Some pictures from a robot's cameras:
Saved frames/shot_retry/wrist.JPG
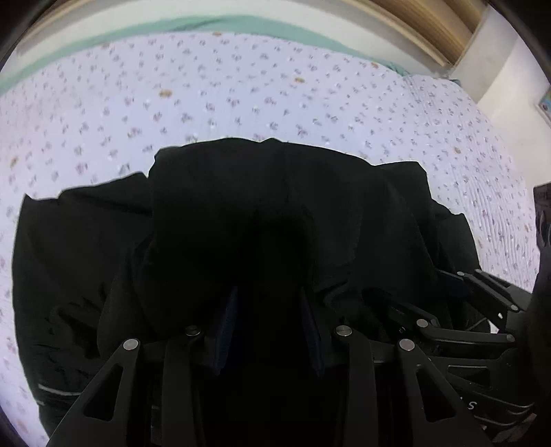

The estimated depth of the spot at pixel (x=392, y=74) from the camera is 0.310 metres.
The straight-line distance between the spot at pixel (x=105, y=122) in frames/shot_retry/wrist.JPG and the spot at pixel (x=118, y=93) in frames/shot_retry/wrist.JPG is 0.056 metres.
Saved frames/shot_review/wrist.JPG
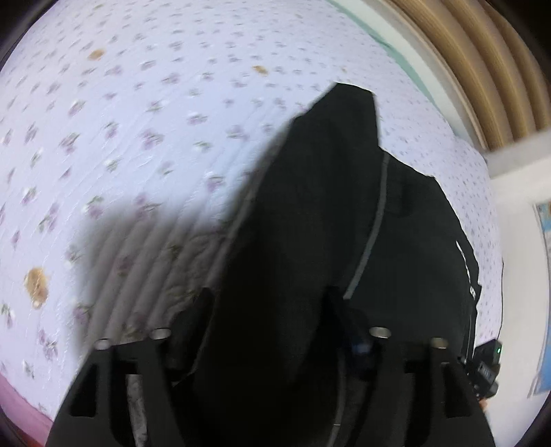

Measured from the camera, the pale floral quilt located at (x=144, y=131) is 0.125 metres away.
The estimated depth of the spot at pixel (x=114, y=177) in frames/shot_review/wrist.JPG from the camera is 0.109 metres.
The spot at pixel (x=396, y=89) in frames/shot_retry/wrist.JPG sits 0.308 metres from the camera.
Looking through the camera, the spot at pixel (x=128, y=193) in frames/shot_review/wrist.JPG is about 0.113 metres away.
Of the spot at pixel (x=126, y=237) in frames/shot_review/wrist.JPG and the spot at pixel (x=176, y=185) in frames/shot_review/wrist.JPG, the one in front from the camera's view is the spot at pixel (x=126, y=237) in frames/shot_review/wrist.JPG.
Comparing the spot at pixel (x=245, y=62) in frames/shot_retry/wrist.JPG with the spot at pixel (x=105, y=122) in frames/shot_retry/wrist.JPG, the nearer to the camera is the spot at pixel (x=105, y=122) in frames/shot_retry/wrist.JPG.
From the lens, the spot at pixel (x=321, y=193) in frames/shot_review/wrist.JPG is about 0.133 metres away.
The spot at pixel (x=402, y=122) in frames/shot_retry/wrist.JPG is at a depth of 0.278 metres.
